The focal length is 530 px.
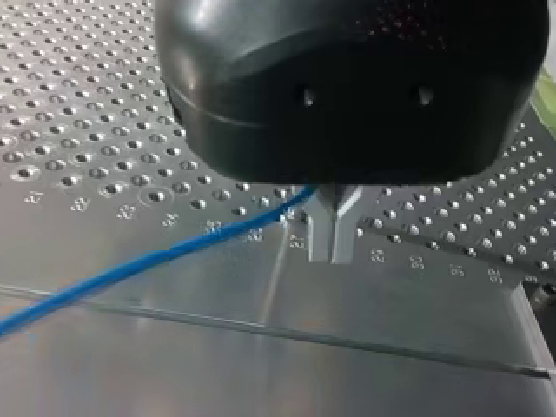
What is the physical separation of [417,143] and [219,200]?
0.601 feet

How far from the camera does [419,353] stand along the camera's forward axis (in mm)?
211

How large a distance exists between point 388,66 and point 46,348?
0.16m

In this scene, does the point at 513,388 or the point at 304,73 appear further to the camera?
the point at 513,388

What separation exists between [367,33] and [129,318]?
153 mm

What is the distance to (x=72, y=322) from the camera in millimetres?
192

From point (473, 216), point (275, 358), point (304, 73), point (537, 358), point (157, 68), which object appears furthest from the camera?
point (157, 68)

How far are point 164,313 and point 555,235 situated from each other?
22.3 centimetres

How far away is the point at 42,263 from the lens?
211mm

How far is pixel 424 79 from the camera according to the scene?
0.08 m

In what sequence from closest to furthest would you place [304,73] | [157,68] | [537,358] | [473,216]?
[304,73], [537,358], [473,216], [157,68]

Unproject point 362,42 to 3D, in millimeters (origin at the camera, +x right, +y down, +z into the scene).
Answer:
(12, -24, 79)

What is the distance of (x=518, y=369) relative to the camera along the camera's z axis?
21.5cm

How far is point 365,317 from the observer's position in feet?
0.72

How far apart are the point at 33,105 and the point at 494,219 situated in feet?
0.87

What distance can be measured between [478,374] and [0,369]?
0.17m

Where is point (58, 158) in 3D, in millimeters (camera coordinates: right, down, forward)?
(-108, -24, 264)

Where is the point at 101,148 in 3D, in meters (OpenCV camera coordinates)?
(-0.091, -0.031, 0.278)

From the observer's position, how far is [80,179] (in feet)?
0.84

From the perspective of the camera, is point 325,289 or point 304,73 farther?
point 325,289

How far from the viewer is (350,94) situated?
84 mm

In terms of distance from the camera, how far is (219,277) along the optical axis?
223 mm

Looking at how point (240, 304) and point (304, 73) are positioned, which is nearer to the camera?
point (304, 73)
